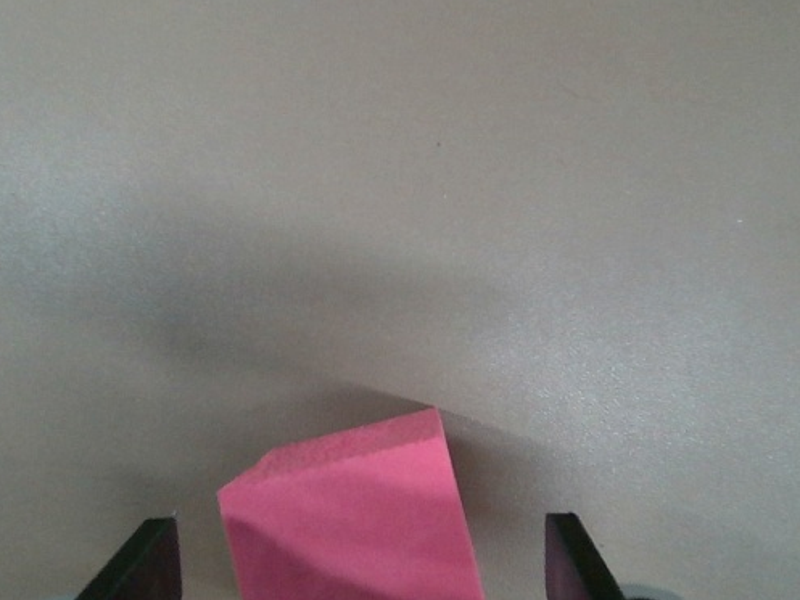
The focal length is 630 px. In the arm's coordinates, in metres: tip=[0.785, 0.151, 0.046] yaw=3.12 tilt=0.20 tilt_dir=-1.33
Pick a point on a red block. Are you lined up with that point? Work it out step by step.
Red block: pixel (362, 560)
Spot straight below the gripper: (363, 523)
Offset right in the picture ≈ 0.001 m
Offset up in the picture ≈ -0.006 m
Picture right, in the arm's axes = (cos(yaw), sin(yaw)) = (cos(3.12), sin(3.12)) = (-1.000, 0.022)
Picture up, in the arm's axes = (-sin(yaw), cos(yaw)) = (-0.022, -1.000)
Move = offset right · picture right + offset up · picture up = 0.001 · (-1.000, 0.022) + (-0.006) · (-0.022, -1.000) = (-0.001, 0.006) m
Goal = tip + move = (0.785, 0.151) + (-0.001, 0.006) = (0.784, 0.157) m
Distance to move = √((-0.001)² + 0.006²) = 0.006 m
Lined up (within 0.02 m)? 0.006 < 0.02, so yes
